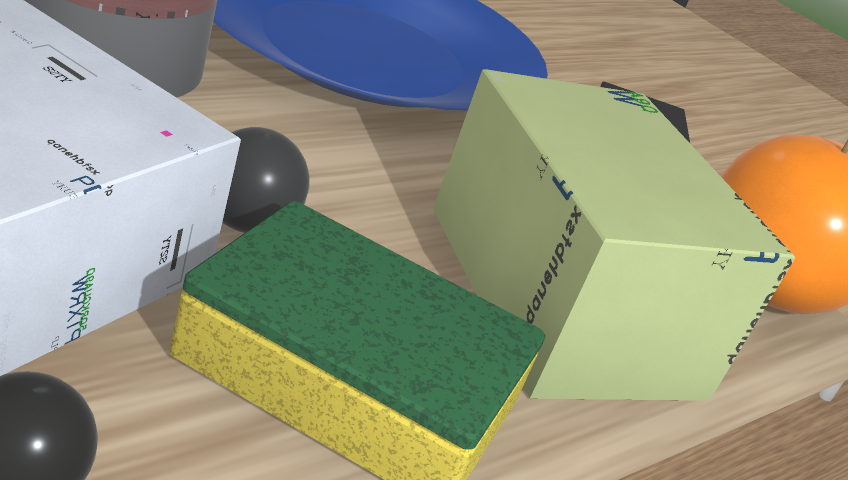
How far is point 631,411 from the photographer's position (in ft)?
1.192

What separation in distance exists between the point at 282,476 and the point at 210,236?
9.3 cm

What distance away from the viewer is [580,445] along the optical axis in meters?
0.340

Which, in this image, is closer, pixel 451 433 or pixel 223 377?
pixel 451 433

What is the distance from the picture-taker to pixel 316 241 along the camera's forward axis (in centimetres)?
33.5

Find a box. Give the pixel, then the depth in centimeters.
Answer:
[605,240], 31.6 centimeters

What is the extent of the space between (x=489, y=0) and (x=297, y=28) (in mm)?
200

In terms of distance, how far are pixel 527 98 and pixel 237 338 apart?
6.14 inches

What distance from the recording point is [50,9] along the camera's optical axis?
415 millimetres

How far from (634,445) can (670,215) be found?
8.0 cm

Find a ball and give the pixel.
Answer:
(264, 177)

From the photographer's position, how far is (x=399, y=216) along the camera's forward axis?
42.7cm

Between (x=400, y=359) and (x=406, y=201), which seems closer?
(x=400, y=359)

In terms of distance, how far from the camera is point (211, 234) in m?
0.343

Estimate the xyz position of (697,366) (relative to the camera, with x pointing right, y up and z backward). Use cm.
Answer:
(9.9, -4.6, -36.7)

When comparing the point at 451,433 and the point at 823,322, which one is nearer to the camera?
the point at 451,433

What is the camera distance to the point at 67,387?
0.251 metres

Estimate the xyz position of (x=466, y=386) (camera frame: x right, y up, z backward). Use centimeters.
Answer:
(1.2, -4.3, -29.6)

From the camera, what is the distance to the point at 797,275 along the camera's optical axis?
41.8 centimetres
